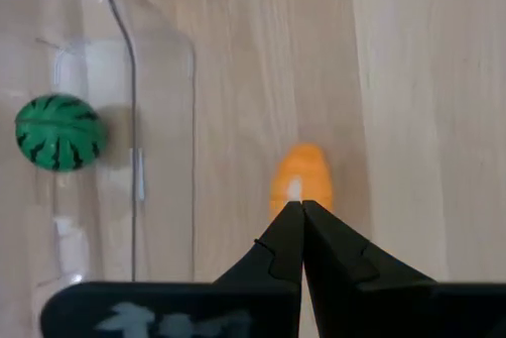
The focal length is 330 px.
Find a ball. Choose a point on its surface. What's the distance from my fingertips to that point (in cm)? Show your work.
Where the fingertips would meet: pixel (300, 213), depth ≈ 10.9 cm
Ball: pixel (59, 125), depth ≈ 23.1 cm
Forward = object depth - fingertip depth = 23.1 - 10.9 = 12.2 cm
Right of the fingertips ≈ -15.9 cm
Down from the fingertips ≈ -4.1 cm
Distance = √(forward² + right² + down²) = √(12.2² + (-15.9)² + (-4.1)²) = 20.5 cm
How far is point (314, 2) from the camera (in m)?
0.235
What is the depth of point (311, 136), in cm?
23.8
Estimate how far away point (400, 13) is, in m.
0.219
